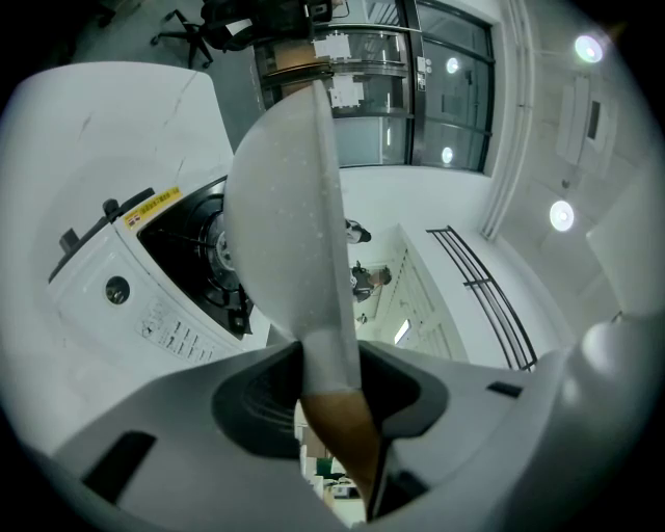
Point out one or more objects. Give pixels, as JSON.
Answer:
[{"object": "black burner", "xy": [216, 249]}]

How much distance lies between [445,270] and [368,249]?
70.36 inches

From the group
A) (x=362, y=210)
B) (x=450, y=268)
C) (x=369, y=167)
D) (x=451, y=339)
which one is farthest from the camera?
(x=362, y=210)

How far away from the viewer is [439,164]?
2.465 meters

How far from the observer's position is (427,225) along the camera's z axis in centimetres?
305.4

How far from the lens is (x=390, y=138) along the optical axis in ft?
7.304

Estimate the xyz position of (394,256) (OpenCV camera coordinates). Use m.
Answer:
(1.553, -0.228, 3.674)

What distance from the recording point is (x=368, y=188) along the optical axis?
8.648 ft

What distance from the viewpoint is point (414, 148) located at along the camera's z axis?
2235 mm

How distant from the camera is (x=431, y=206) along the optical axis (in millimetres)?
2757

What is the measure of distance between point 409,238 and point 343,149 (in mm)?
2015

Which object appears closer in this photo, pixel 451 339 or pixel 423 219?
pixel 451 339

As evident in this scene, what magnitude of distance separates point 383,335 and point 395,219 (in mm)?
4655

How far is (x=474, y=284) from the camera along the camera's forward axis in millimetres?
1979

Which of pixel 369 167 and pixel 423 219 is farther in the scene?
pixel 423 219

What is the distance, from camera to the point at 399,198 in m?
2.723

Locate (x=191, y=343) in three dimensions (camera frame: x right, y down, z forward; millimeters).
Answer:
(-170, 96, 143)

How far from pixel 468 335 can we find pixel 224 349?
2226mm
